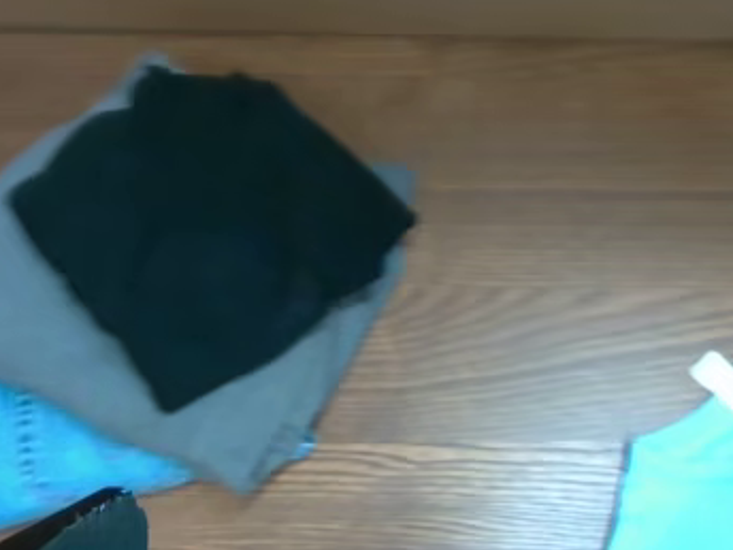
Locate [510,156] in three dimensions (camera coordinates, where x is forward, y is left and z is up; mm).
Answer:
(582, -124, 101)

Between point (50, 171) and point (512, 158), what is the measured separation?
341 mm

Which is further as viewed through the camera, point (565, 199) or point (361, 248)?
point (565, 199)

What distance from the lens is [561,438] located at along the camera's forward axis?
18.94 inches

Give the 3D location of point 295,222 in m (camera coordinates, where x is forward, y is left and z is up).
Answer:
(0.451, 0.043, 0.033)

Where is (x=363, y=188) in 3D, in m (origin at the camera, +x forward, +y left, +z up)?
(0.489, 0.000, 0.060)

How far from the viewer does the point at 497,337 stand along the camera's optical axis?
51.8 cm

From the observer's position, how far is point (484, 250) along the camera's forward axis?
1.804 ft

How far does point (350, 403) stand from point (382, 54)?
325 mm

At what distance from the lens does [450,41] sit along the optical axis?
25.22 inches

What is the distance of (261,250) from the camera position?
1.460ft

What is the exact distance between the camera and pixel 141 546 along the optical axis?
0.100 metres

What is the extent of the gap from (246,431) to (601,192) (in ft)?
1.104

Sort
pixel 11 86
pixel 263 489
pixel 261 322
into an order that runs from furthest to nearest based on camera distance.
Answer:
pixel 11 86, pixel 263 489, pixel 261 322

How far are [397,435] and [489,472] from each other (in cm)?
7.0

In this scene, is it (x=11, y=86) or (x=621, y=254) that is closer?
(x=621, y=254)

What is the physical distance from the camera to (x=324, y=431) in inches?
19.91

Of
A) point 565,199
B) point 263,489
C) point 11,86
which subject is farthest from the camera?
point 11,86

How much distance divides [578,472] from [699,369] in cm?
12.2

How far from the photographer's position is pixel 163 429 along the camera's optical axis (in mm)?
446

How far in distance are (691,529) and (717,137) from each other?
0.332 meters

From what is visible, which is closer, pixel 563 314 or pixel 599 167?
pixel 563 314

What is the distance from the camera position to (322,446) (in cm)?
50.2
